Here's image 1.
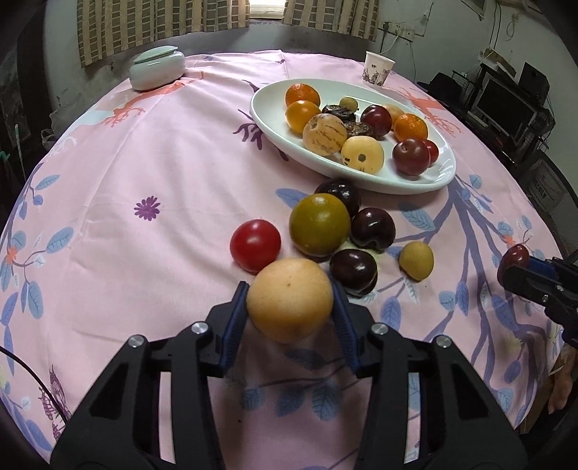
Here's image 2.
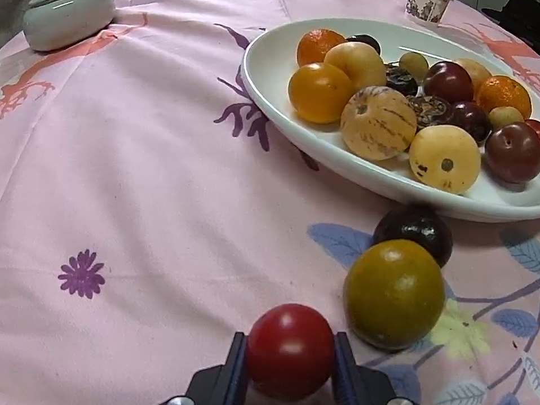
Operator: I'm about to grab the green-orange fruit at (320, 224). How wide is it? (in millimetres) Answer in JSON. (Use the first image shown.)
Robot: {"estimate_mm": 40}
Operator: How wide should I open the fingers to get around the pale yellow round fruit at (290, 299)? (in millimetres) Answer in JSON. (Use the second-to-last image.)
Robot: {"estimate_mm": 43}
